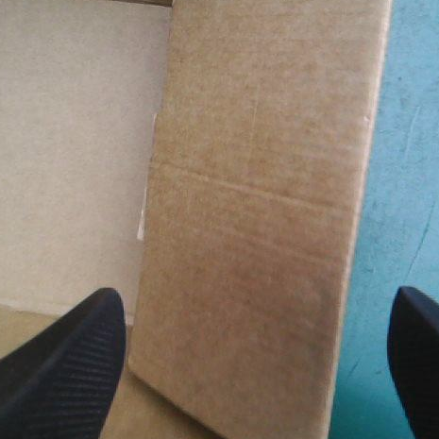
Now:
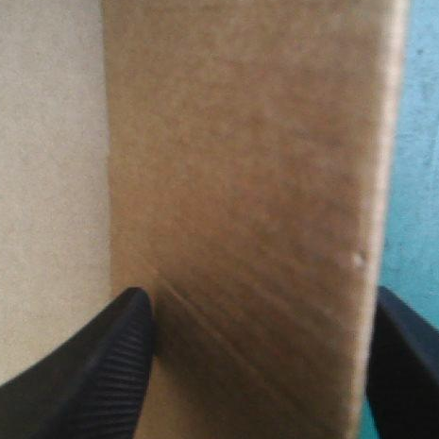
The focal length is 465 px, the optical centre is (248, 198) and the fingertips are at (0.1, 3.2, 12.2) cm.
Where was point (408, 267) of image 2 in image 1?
[388, 222]
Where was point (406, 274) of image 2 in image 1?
[387, 226]
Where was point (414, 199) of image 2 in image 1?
[394, 174]
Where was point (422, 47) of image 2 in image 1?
[401, 76]
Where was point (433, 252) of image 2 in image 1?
[406, 212]
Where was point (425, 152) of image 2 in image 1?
[401, 142]
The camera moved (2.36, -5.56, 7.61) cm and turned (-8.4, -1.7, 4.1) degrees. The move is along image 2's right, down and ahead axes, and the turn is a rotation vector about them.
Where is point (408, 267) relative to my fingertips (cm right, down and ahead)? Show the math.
Match in image 1: (388, 222)
Lens distortion: small
Corrected for the turn = (388, 222) rotated by (8.4, 1.7, -4.1) degrees = (403, 143)
Disparity in y = 143 − 267 = -124 px
Pixels from centre = 143 − 198 = -55 px
Depth = (focal length × move down − pixels from centre × move ahead) / disparity = (465 × (-5.56) − (-55) × 7.61) / (-124) = (-2585.4 − (-418.55)) / (-124) = -2166.85 / (-124) = 17.5 cm
Right of the camera = (x − centre x) × depth / focal length = (408 − 248) × 17.5 / 465 = 6.0 cm
Down from the camera = (y − centre y) × depth / focal length = (267 − 198) × 17.5 / 465 = 2.6 cm
From the fingertips = (right, down, depth) − fingertips = (6.0, 2.6, 17.5) − (0.1, 3.2, 12.2) = (5.9, -0.6, 5.3) cm
Would closing now pinch that exact spot? no
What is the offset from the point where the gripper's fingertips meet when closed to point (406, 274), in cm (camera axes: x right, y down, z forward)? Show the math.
Match in image 1: (387, 226)
Lens distortion: small
Corrected for the turn = (387, 226) rotated by (8.4, 1.7, -4.1) degrees = (402, 147)
Disparity in y = 147 − 274 = -127 px
Pixels from centre = 147 − 198 = -51 px
Depth = (focal length × move down − pixels from centre × move ahead) / disparity = (465 × (-5.56) − (-51) × 7.61) / (-127) = (-2585.4 − (-388.11)) / (-127) = -2197.29 / (-127) = 17.3 cm
Right of the camera = (x − centre x) × depth / focal length = (406 − 248) × 17.3 / 465 = 5.9 cm
Down from the camera = (y − centre y) × depth / focal length = (274 − 198) × 17.3 / 465 = 2.8 cm
From the fingertips = (right, down, depth) − fingertips = (5.9, 2.8, 17.3) − (0.1, 3.2, 12.2) = (5.8, -0.4, 5.1) cm
Would closing now pinch that exact spot? no
